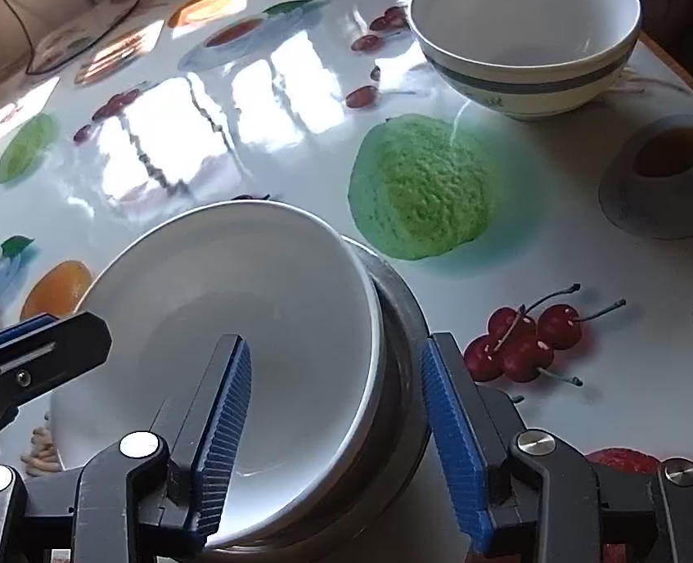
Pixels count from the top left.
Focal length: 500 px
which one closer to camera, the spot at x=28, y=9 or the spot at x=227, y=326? The spot at x=227, y=326.
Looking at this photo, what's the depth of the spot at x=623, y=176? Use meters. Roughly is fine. Around 0.20 m.
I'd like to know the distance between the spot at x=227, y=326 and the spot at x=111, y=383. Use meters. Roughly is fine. Around 0.05 m.
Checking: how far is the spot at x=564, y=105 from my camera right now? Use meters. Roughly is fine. Around 0.19 m.
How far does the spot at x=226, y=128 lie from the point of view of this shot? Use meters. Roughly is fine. Around 0.30 m.
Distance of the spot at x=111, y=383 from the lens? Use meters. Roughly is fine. Around 0.16 m.
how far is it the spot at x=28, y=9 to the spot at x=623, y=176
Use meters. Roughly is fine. Around 0.80 m.
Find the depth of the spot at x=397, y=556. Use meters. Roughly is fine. Around 0.16 m.
